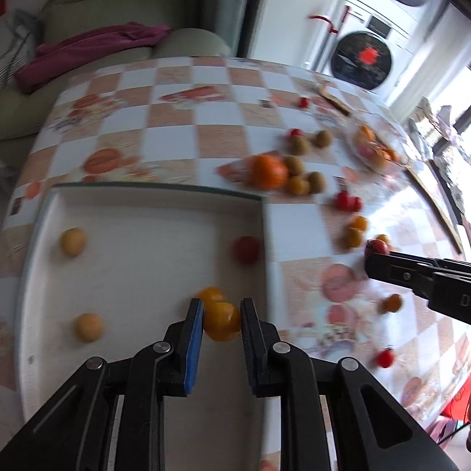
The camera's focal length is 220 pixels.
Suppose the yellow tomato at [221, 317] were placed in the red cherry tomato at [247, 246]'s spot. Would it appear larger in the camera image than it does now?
no
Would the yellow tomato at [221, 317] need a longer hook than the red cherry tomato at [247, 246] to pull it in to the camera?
no
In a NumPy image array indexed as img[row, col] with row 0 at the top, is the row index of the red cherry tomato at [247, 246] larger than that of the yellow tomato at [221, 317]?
no
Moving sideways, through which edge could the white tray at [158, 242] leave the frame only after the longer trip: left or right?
right
